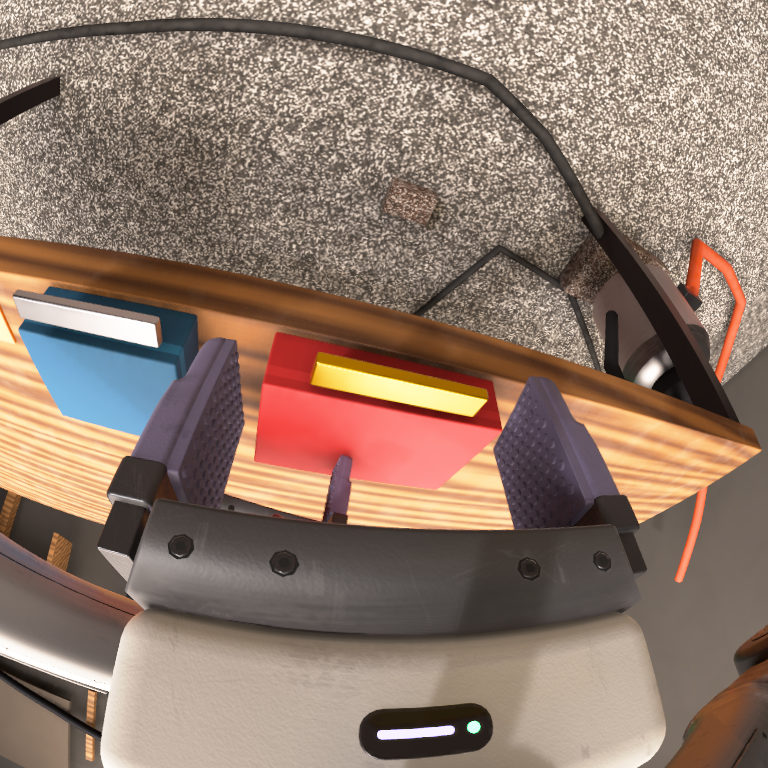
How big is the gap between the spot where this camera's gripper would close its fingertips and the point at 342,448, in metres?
0.186

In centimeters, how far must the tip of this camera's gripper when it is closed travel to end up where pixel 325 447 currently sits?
18.8

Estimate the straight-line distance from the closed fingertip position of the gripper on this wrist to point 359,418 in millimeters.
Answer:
145

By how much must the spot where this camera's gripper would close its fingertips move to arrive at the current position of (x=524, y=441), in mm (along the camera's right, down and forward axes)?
(48, 13, -8)

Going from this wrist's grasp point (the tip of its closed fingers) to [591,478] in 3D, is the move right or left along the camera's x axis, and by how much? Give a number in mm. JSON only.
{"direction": "right", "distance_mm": 56}

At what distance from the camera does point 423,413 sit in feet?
0.896

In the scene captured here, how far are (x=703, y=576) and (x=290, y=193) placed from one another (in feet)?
8.847

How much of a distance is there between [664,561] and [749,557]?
60.5 centimetres

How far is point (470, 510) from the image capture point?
57.2cm

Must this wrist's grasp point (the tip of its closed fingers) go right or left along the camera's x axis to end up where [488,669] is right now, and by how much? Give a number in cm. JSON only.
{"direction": "right", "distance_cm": 1.7}

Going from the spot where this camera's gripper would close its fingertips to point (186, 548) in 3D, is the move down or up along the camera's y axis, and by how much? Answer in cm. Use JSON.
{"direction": "down", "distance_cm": 2.1}

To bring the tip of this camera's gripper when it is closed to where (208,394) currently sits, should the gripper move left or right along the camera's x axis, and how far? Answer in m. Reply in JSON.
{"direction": "left", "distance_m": 0.044}

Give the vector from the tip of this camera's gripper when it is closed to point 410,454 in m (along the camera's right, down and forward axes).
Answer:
(0.023, 0.052, 0.185)

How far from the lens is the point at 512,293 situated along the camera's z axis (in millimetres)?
1288

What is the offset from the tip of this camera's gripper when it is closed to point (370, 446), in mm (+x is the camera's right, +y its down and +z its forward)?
(-10, 43, 174)

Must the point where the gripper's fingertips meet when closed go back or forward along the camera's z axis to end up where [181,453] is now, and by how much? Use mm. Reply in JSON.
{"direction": "back", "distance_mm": 54}

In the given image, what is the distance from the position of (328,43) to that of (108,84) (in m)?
0.624

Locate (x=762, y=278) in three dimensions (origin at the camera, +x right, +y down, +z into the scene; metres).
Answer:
(1.664, -0.464, 1.094)

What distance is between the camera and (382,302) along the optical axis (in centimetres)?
133.3

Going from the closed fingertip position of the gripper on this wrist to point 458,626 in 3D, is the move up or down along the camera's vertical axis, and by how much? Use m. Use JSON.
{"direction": "down", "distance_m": 0.032}
